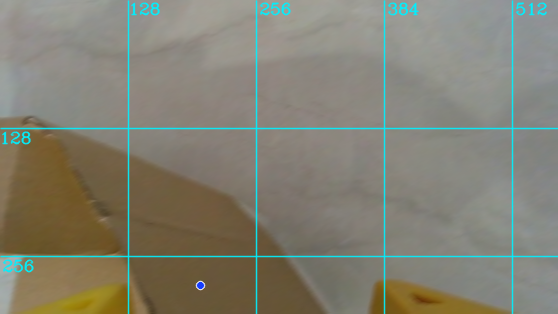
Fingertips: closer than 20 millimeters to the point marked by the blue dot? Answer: no
